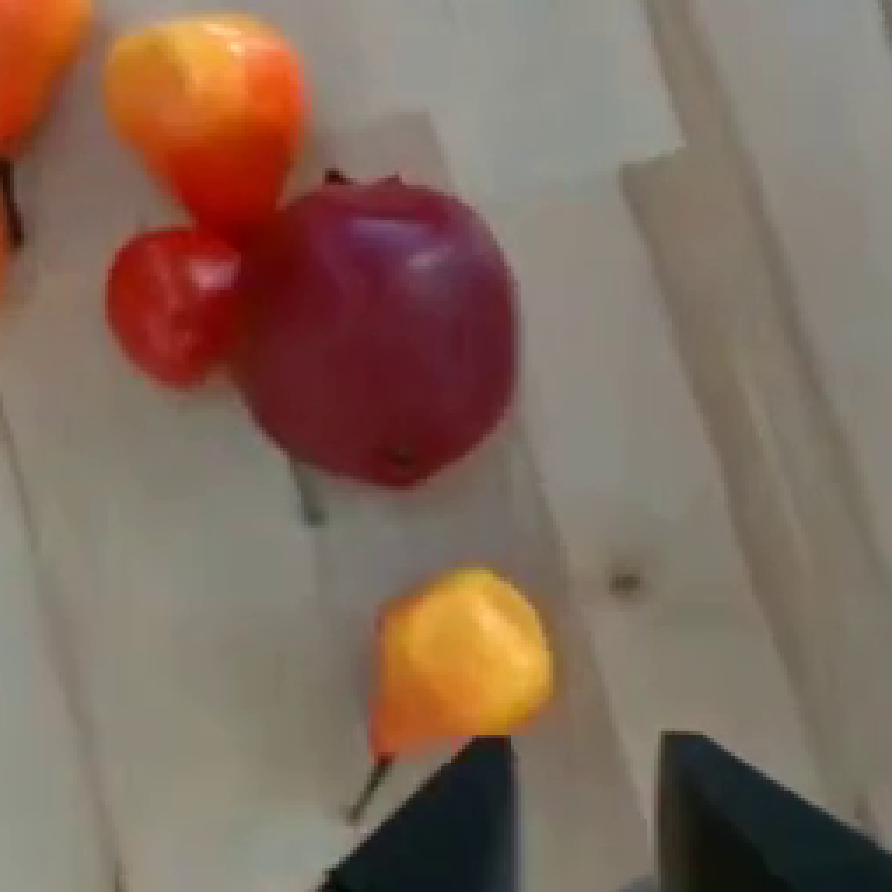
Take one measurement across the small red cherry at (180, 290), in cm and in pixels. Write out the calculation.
Actual size ≈ 2.6 cm
Opposite edges: (140, 371), (210, 231)
Size in pixels = sqrt((210 - 140)^2 + (371 - 231)^2) = 157 px
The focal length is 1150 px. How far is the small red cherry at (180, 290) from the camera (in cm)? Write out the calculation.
Distance from the camera = focal length * actual size / size in pixels = 1150 * 2.6 / 157 = 19.0 cm
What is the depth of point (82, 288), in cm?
20.2
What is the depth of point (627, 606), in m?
0.209
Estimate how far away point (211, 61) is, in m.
0.177
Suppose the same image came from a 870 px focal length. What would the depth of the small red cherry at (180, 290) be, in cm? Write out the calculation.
Distance from the camera = focal length * actual size / size in pixels = 870 * 2.6 / 157 = 14.4 cm
